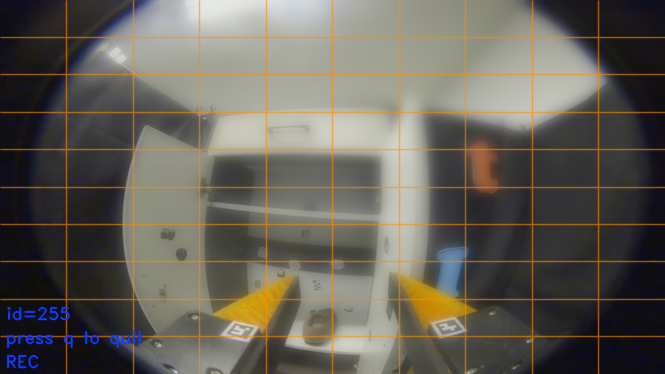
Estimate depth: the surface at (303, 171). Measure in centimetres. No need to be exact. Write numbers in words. Seventy-two centimetres
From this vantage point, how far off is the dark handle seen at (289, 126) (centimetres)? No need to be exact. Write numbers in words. Forty-eight centimetres
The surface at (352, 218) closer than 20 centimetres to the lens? Nope
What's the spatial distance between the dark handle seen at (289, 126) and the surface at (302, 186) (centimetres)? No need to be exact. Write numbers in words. Thirty-one centimetres
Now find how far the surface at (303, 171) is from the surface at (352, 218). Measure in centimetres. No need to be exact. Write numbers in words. Thirty-six centimetres
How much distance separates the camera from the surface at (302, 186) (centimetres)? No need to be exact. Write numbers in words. Seventy-three centimetres
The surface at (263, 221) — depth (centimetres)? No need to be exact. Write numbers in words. Seventy-three centimetres
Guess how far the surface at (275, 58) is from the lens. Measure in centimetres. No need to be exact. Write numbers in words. One hundred fifty-seven centimetres
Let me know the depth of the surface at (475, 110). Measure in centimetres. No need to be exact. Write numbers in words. One hundred thirty-nine centimetres
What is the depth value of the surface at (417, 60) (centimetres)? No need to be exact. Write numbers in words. One hundred fifty-four centimetres
